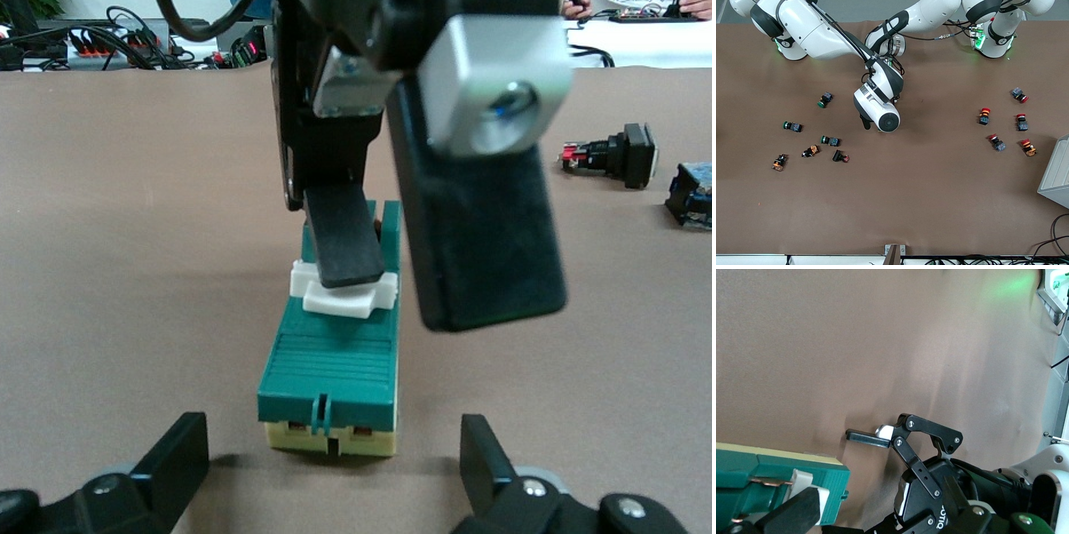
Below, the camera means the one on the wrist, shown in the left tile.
<question>how far is it the load switch at (329, 360) to the white lever at (344, 298)</question>
<answer>roughly 21 mm</answer>
<question>Looking at this photo, would you say the load switch at (329, 360) is nearer to the camera than the surface at (157, 298)? Reply YES or NO.</question>
<answer>YES</answer>
<question>I'd like the distance from the camera to the surface at (230, 120).</question>
<answer>roughly 466 mm</answer>
<question>Taking depth into account, what's the distance between the surface at (534, 345) and the surface at (99, 102)?</question>
<answer>roughly 569 mm</answer>
